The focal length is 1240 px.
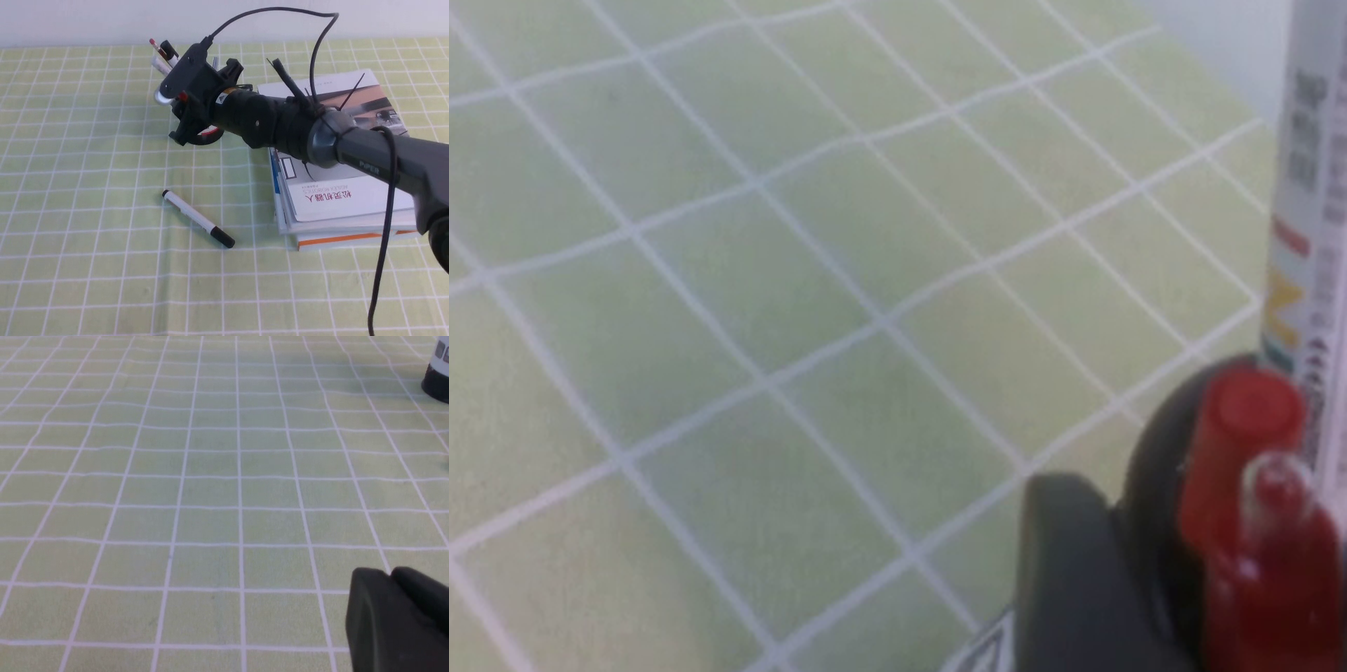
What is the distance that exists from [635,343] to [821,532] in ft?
0.180

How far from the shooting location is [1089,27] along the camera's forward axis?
1.361 ft

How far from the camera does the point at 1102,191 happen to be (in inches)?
14.11

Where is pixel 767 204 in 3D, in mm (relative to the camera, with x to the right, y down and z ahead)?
(-31, -31, 296)

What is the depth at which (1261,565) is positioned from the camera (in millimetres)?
114

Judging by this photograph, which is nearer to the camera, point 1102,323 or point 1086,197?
point 1102,323

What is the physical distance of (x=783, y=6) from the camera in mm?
349

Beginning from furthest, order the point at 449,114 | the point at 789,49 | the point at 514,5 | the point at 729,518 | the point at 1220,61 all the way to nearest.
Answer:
the point at 1220,61, the point at 789,49, the point at 514,5, the point at 449,114, the point at 729,518

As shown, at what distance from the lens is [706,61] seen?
319 mm

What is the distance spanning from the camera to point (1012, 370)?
296mm

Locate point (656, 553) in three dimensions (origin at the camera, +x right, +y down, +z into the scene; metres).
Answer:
(-0.044, 0.040, 0.226)

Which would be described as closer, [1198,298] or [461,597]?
[461,597]

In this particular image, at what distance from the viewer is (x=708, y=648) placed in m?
0.219

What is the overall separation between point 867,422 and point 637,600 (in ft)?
0.225

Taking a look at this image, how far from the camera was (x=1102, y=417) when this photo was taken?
0.298m

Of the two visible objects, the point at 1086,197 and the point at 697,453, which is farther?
the point at 1086,197

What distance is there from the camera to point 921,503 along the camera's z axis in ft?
0.850

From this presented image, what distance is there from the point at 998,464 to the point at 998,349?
3.4 cm

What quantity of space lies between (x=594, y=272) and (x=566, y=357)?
24 mm

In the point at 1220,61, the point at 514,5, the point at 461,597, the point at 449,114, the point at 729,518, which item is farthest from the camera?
the point at 1220,61

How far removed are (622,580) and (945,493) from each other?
7.4 centimetres

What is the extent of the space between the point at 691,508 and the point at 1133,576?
0.506ft

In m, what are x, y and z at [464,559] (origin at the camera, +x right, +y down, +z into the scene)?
(-0.074, 0.038, 0.210)
